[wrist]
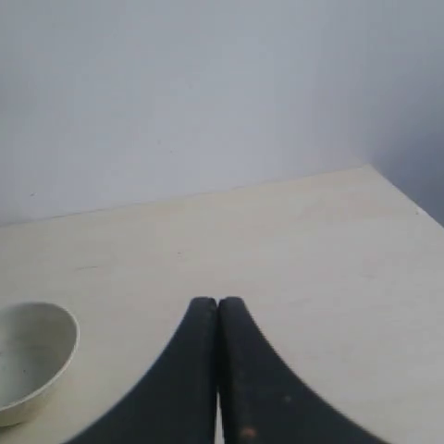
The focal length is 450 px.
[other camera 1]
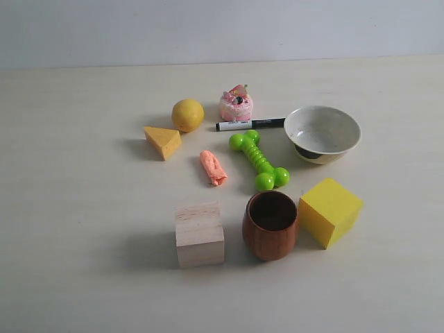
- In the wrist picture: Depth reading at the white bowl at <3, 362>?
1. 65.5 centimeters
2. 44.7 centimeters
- 2.
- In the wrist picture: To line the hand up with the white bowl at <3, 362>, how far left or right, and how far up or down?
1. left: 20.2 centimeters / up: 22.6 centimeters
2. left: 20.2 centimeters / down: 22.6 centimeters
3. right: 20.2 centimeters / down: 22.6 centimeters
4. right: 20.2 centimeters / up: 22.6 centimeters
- 2.
